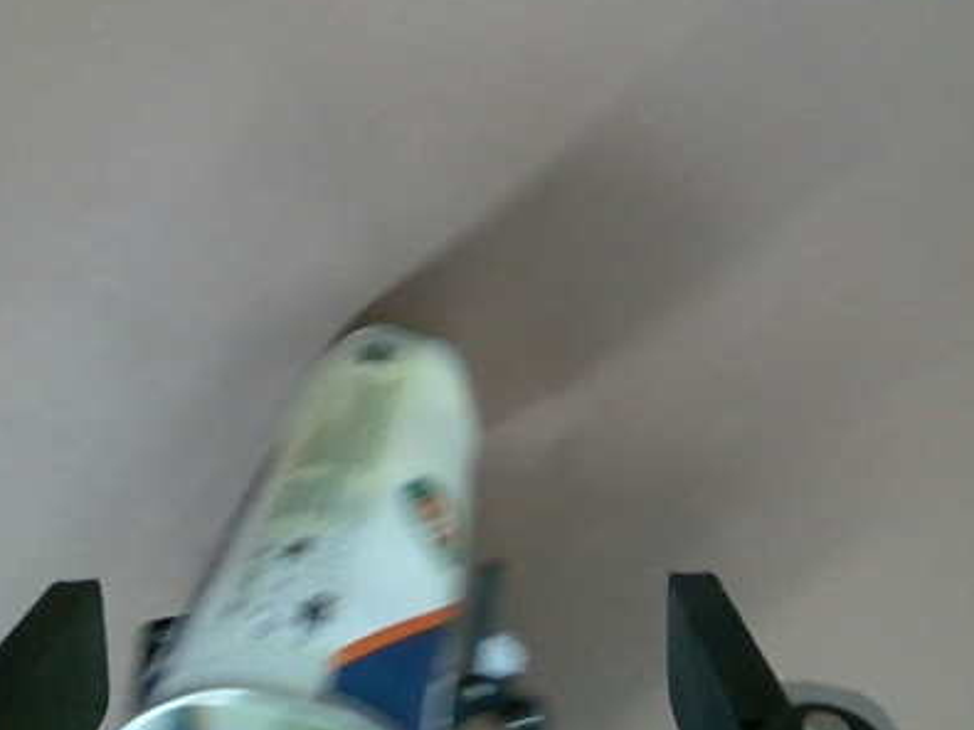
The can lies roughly 5.6 cm from the fingertips.
